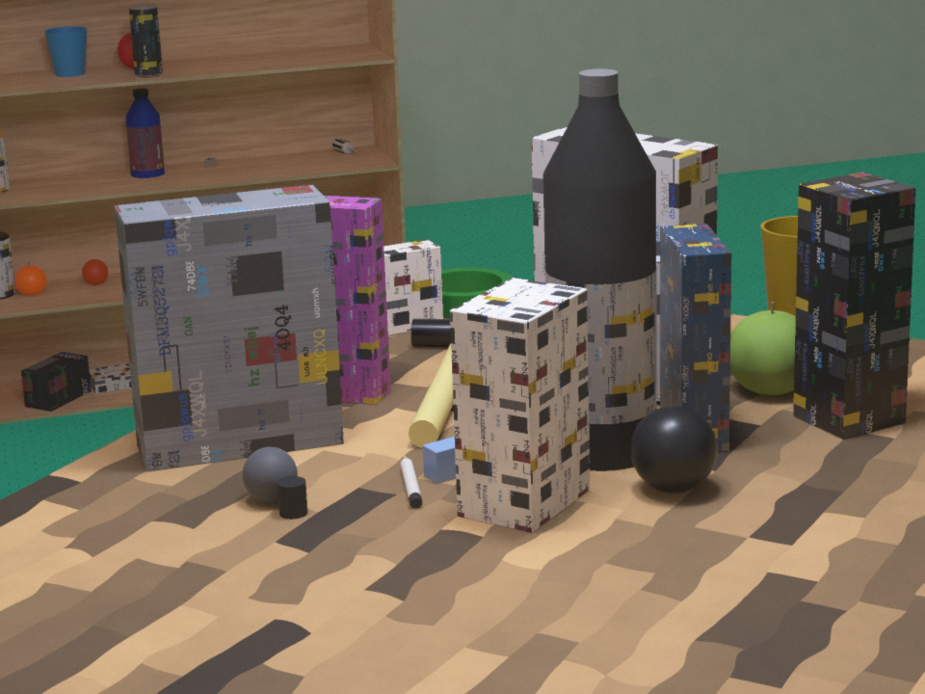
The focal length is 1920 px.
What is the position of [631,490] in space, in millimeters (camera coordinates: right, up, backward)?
(131, -111, -1488)

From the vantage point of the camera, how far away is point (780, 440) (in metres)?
1.574

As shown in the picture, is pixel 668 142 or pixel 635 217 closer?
pixel 635 217

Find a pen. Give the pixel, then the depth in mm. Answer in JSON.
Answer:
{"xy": [410, 483], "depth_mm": 1491}

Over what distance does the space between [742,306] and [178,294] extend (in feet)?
9.449

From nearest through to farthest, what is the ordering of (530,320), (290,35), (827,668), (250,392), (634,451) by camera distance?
(827,668) < (530,320) < (634,451) < (250,392) < (290,35)

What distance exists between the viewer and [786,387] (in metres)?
1.652

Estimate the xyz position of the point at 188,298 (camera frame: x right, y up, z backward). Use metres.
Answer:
(-0.217, 0.039, -1.522)

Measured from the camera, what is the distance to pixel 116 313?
393.4 centimetres

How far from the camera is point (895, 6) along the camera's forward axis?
5.427 m

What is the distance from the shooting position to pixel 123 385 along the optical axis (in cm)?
386.4

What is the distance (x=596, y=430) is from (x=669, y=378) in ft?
0.336

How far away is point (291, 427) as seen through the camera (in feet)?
5.188

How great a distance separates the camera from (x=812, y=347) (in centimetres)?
158.4

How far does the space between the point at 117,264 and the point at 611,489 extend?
2.562 meters

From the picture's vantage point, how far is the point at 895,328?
1.566 meters

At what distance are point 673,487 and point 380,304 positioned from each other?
35.0 centimetres

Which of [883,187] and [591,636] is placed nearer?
[591,636]
